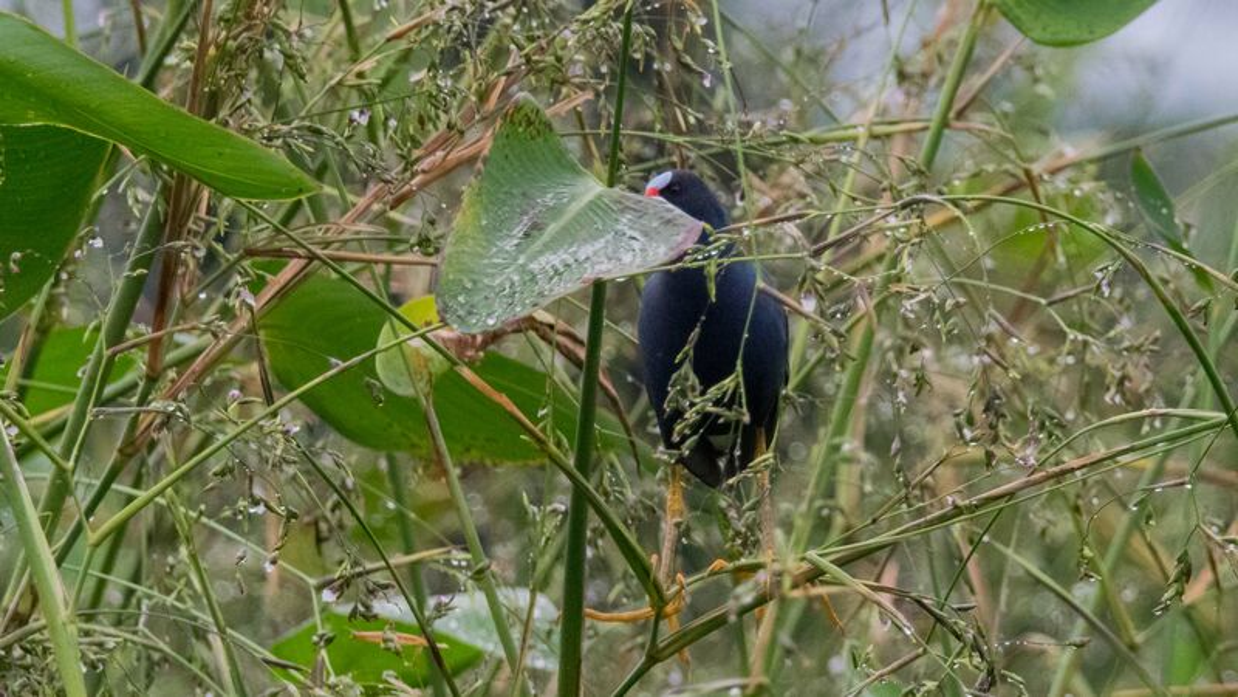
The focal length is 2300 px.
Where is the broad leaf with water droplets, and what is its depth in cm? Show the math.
Location: (547, 230)
Opposite edges: (444, 257), (670, 205)
Span in the image = sqrt((670 - 444)^2 + (257 - 205)^2) = 232 px
True span: about 12.8 cm
Distance = focal length * true span / span in the image = 2300 * 12.8 / 232 = 126.9 cm
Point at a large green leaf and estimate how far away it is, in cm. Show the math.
Location: (383, 409)
Opposite edges: (262, 329), (612, 443)
Span in the image = sqrt((612 - 262)^2 + (443 - 329)^2) = 368 px
True span: about 29.2 cm
Distance = focal length * true span / span in the image = 2300 * 29.2 / 368 = 182.5 cm
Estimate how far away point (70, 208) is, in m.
1.554
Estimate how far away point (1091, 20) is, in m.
1.763
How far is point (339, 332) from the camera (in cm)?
179.4
